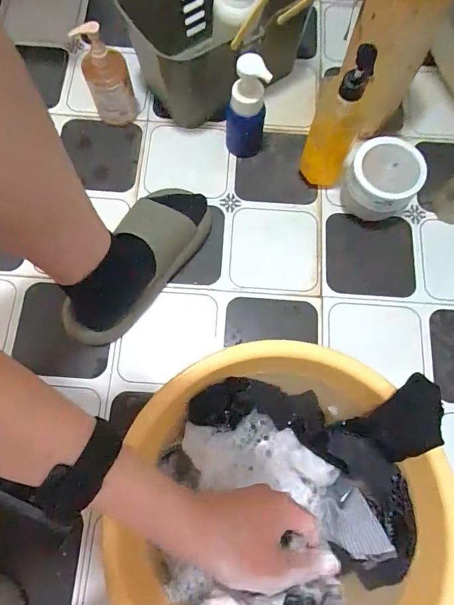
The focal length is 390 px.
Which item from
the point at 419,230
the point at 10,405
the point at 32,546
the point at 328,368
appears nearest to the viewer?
the point at 10,405

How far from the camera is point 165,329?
22.39 inches

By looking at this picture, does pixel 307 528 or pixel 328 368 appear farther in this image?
pixel 328 368

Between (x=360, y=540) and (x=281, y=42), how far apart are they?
2.261ft

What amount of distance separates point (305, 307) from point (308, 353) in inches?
6.39

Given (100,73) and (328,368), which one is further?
(100,73)

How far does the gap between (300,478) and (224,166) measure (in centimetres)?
49.1

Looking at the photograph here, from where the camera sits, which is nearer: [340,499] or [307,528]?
[307,528]

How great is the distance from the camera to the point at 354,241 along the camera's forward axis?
2.043 feet

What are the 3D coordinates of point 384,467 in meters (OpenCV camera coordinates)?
(0.180, 0.189, 0.443)

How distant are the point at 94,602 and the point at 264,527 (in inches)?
12.29

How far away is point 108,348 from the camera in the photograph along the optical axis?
555 mm

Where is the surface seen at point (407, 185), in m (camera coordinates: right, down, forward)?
(0.243, -0.158, 0.523)

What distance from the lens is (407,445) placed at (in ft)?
1.43

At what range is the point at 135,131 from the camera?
668 mm

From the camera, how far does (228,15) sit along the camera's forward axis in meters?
0.56

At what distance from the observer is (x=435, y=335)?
573 mm

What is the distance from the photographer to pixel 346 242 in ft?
2.05

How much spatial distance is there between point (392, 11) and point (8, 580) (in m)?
0.81

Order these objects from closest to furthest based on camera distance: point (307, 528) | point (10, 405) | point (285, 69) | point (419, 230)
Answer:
point (10, 405) < point (307, 528) < point (419, 230) < point (285, 69)

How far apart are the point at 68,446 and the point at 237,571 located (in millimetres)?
153

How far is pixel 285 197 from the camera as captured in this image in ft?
2.13

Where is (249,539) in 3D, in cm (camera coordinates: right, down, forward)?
(1.8, 18.4, 30.1)
